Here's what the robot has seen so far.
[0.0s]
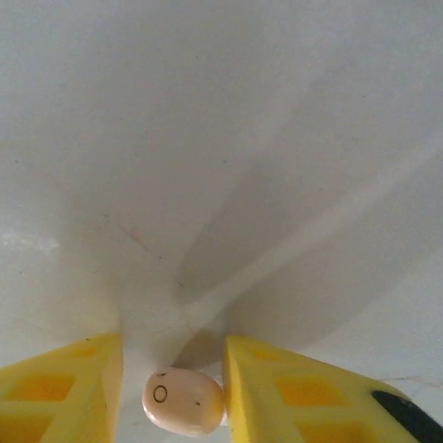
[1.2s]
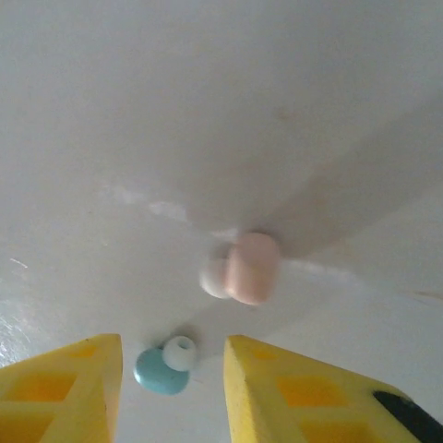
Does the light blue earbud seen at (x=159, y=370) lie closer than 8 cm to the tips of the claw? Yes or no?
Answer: Yes
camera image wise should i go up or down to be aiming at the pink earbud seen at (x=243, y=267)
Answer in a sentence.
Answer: The answer is up.
